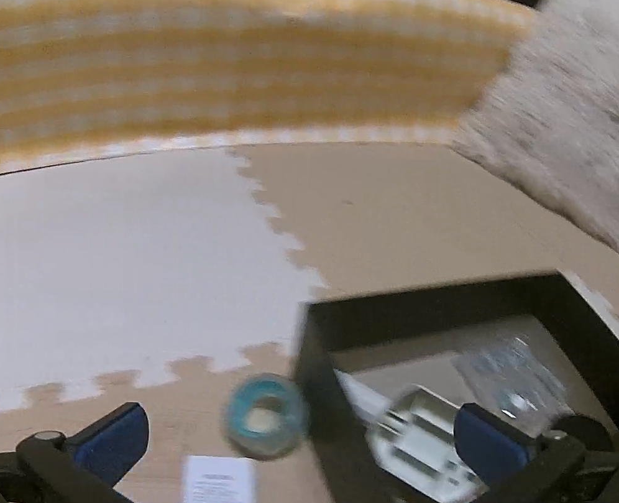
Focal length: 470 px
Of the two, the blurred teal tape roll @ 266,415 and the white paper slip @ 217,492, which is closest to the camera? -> the white paper slip
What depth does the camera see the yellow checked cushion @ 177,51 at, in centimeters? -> about 40.8 centimeters
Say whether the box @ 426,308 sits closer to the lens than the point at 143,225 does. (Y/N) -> Y
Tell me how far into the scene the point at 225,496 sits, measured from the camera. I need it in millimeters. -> about 187 millimeters
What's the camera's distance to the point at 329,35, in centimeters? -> about 45.0 centimeters
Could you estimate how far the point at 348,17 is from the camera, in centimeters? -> about 44.1 centimeters
